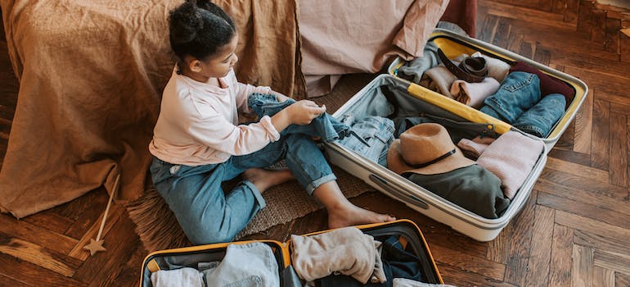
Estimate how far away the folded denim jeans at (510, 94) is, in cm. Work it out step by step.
Opposite edges: (534, 75), (494, 117)
True size ≈ 16.8 cm
Size in the image = √((534 - 494)² + (117 - 75)²) = 58 px
Focal length ≈ 490 px
Distance from the camera = focal length × true size / size in the image = 490 × 16.8 / 58 = 141.9 cm
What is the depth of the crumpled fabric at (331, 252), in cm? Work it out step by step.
Opposite edges: (292, 262), (379, 254)
True size ≈ 19.2 cm
Size in the image = √((379 - 292)² + (262 - 254)²) = 87 px
Distance from the camera = focal length × true size / size in the image = 490 × 19.2 / 87 = 108.1 cm
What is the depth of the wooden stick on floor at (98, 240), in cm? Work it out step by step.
Opposite edges: (120, 175), (85, 250)
True size ≈ 20.5 cm
Size in the image = √((120 - 85)² + (250 - 175)²) = 83 px
Distance from the camera = focal length × true size / size in the image = 490 × 20.5 / 83 = 121.0 cm
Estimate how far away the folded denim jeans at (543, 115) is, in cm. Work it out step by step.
Opposite edges: (526, 133), (563, 95)
True size ≈ 14.7 cm
Size in the image = √((563 - 526)² + (133 - 95)²) = 53 px
Distance from the camera = focal length × true size / size in the image = 490 × 14.7 / 53 = 135.9 cm
